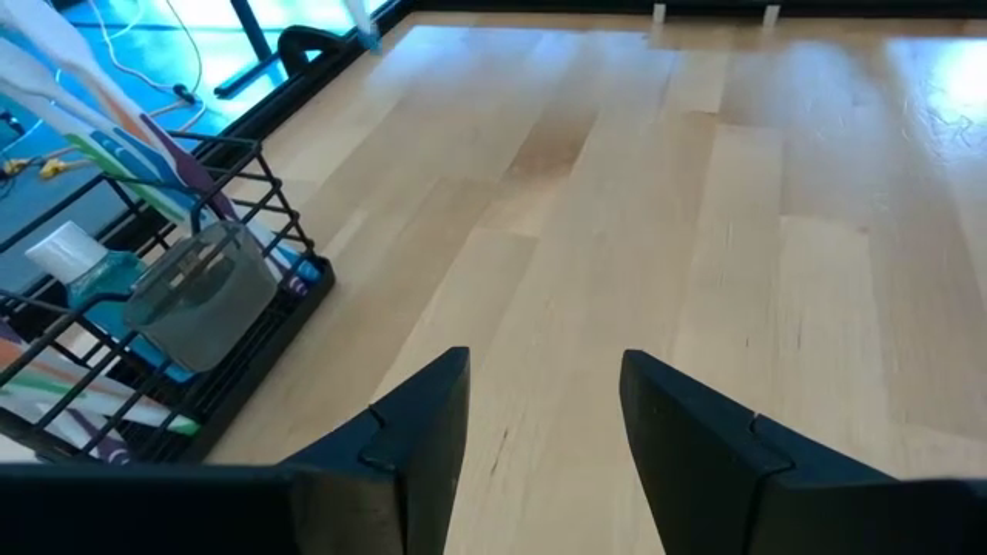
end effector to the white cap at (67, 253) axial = 11.7 centimeters
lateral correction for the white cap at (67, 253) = left
